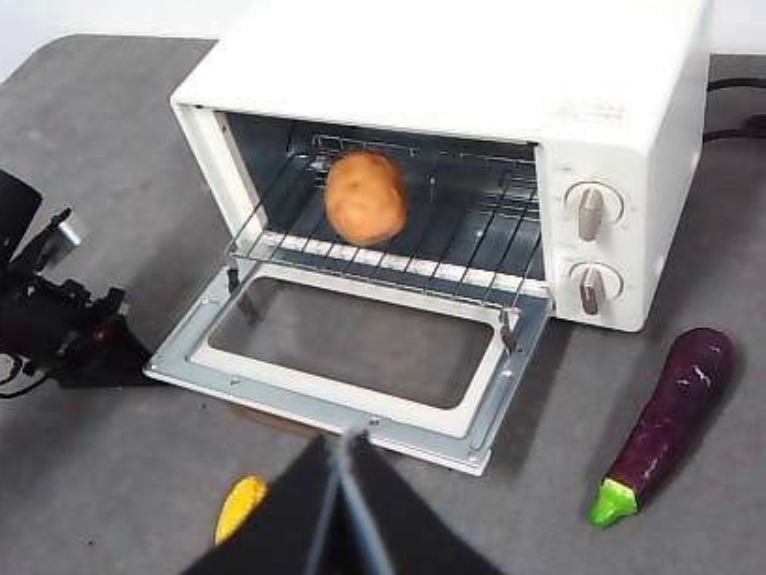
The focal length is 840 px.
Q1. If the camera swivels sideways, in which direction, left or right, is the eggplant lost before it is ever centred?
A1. left

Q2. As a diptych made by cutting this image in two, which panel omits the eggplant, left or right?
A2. left

